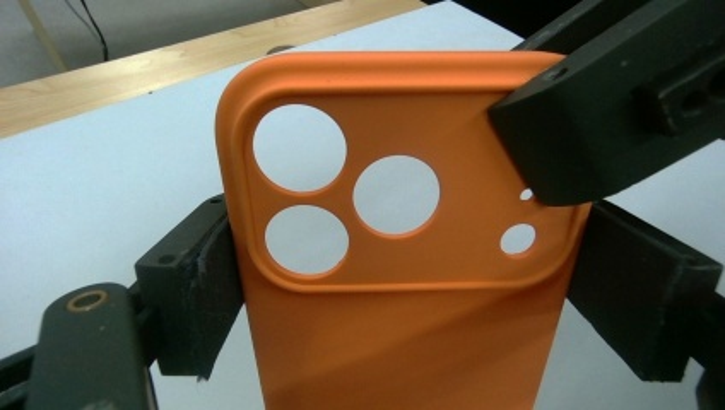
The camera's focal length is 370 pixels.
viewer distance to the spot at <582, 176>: 6.1 cm
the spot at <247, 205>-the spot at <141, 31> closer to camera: the spot at <247, 205>
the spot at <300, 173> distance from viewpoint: 27.6 cm
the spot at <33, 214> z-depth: 23.0 cm
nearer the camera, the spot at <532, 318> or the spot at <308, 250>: the spot at <532, 318>
